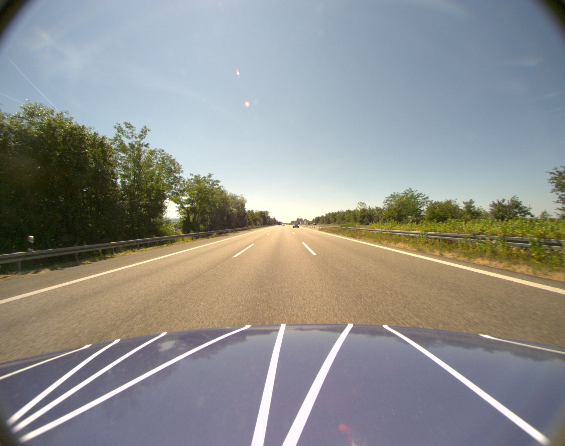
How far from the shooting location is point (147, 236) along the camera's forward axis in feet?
59.2

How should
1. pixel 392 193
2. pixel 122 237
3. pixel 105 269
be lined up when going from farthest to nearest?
pixel 392 193
pixel 122 237
pixel 105 269

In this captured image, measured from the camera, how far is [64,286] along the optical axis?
19.6 feet

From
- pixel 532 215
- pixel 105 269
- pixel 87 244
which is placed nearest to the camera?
pixel 105 269

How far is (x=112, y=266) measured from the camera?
29.1ft

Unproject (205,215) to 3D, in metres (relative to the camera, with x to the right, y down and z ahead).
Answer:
(-12.75, -1.51, 32.21)

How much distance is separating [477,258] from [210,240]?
2112 cm

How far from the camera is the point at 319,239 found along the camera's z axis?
59.4ft

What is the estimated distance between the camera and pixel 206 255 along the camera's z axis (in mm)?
10990

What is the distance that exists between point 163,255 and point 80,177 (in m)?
5.82

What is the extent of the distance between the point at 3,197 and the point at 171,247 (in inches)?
323

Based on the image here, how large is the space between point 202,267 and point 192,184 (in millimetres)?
27111

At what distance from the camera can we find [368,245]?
1295 cm

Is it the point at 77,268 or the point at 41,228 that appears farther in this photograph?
the point at 41,228

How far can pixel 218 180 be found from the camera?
30.7 m

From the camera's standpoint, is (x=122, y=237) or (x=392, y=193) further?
(x=392, y=193)

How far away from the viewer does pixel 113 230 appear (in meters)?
15.8

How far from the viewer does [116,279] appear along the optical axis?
651cm

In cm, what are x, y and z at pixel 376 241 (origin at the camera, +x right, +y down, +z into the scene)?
(665, 119, 1416)

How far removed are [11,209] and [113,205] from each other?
239 inches

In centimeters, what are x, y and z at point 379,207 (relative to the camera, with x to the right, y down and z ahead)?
(3290, -598, 6794)

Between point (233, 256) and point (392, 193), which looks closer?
point (233, 256)

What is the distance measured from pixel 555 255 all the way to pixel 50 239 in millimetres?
21626
